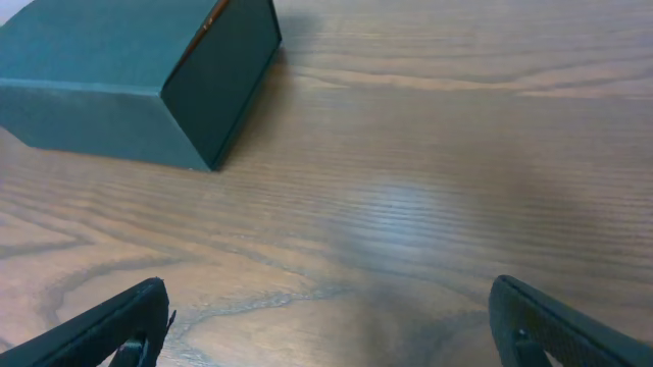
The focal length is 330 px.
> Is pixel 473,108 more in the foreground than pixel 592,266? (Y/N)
N
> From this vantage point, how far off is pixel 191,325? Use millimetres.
199
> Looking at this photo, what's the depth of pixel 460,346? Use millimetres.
174
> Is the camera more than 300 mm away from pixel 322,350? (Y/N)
N
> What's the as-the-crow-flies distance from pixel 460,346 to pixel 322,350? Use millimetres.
74
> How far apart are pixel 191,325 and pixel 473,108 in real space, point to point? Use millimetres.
259
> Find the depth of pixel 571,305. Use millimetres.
178
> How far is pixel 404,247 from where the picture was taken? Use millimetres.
209
